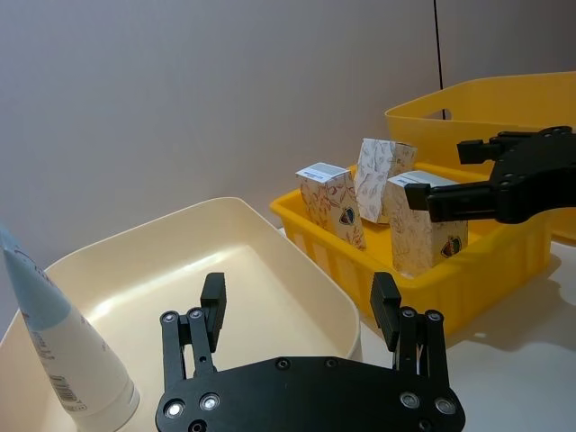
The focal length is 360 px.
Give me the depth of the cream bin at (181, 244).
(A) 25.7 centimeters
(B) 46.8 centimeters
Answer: B
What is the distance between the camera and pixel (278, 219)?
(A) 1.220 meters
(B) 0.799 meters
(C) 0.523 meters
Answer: C
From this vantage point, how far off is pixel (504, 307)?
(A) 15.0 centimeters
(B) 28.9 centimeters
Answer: B
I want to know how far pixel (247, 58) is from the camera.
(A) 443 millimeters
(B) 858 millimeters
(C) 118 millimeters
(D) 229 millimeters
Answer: A
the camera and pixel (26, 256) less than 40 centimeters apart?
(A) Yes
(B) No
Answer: A
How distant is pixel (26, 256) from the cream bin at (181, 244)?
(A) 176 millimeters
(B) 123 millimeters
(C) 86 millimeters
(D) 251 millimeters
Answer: D
